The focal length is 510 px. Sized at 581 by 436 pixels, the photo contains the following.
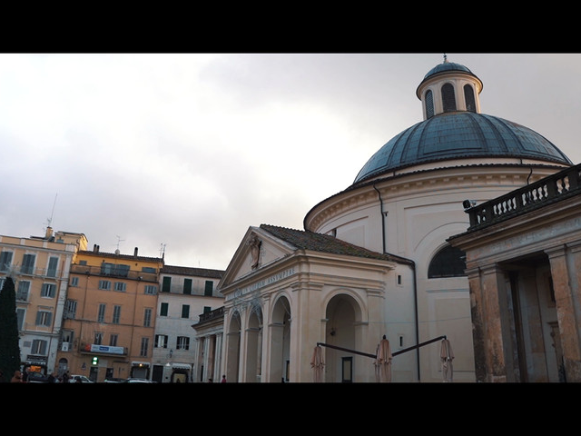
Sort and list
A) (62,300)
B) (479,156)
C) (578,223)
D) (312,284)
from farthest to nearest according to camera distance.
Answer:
(62,300) > (479,156) > (312,284) > (578,223)

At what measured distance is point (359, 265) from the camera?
66.6 ft

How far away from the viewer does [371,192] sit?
2386 centimetres

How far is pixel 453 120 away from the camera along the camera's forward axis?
27047 millimetres

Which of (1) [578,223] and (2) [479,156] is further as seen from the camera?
(2) [479,156]

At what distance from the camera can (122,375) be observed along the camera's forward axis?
42108 millimetres

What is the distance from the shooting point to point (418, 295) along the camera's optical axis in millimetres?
21539

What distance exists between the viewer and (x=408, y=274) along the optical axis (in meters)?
21.7

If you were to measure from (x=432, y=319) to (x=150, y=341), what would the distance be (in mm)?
29807

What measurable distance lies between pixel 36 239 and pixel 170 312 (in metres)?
13.1

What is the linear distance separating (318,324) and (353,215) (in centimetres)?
749

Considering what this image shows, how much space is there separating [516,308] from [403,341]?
7.34 meters

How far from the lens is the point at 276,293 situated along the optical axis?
20.8 meters

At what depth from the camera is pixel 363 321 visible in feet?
65.2

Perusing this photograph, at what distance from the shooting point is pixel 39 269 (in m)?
41.1

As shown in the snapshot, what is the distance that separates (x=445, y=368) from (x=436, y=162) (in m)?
10.3

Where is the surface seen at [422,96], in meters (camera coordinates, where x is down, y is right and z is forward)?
(-7.73, 8.40, 32.83)

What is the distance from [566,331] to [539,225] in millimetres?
2458

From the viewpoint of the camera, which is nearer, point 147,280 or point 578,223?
point 578,223

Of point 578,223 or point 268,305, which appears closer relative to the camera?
point 578,223

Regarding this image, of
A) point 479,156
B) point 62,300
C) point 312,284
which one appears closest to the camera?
point 312,284

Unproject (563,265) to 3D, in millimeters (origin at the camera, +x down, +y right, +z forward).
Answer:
(1063, 6061, 11642)

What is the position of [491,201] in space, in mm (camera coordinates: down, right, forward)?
(-450, 5392, 13942)
